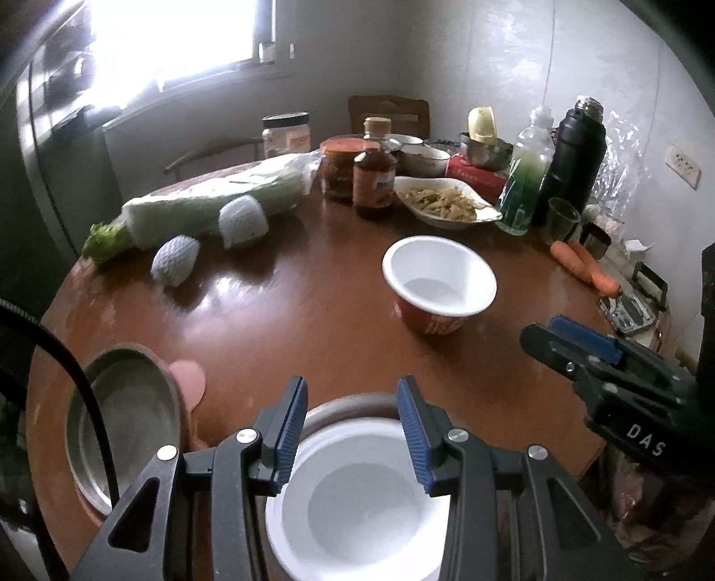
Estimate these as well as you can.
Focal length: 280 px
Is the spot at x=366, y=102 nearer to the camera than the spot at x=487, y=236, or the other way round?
The spot at x=487, y=236
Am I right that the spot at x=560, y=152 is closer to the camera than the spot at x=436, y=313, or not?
No
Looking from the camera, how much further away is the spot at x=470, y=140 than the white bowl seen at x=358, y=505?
About 9.7 inches
